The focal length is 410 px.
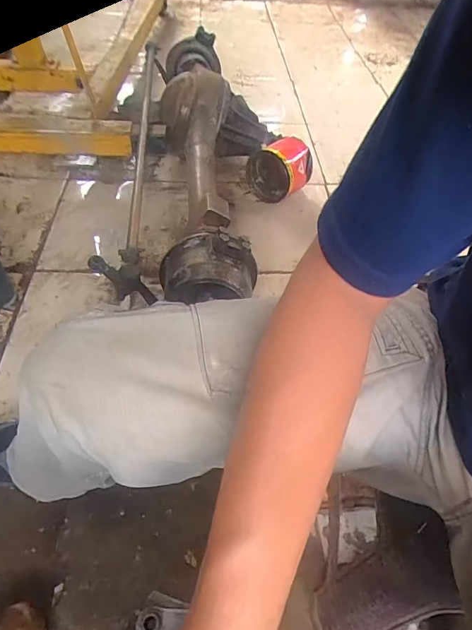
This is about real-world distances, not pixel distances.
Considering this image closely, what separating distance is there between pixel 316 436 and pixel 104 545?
0.544 metres

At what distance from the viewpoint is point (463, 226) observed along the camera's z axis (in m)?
0.220

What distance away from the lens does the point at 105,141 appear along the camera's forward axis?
1.071 metres

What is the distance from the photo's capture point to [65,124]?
3.399 feet

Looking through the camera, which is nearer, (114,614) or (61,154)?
(114,614)

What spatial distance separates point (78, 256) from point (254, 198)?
0.541 metres

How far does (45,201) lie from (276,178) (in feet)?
2.186

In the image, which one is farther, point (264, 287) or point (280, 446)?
point (264, 287)

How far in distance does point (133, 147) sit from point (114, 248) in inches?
11.97

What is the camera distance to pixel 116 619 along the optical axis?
57.2cm

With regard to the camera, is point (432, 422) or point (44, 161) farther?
point (44, 161)

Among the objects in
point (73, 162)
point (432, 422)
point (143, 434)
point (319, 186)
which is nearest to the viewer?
point (143, 434)

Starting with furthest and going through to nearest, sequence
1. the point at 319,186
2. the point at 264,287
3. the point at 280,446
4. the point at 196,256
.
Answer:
1. the point at 319,186
2. the point at 264,287
3. the point at 196,256
4. the point at 280,446

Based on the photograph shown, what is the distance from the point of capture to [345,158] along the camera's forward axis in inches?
57.12

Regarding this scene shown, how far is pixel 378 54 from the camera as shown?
1979mm

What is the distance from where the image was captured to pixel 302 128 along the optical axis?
5.126ft

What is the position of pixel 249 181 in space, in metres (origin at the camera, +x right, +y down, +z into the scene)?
(0.041, -0.400, 1.234)

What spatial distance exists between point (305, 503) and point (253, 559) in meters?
0.040

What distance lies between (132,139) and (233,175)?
32.8cm

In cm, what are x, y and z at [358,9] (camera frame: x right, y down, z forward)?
(68.3, -170.4, 229.2)

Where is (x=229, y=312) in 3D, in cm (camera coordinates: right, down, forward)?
(-0.5, -0.2, 31.2)

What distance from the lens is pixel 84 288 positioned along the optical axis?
3.167ft

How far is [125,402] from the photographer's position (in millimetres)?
269
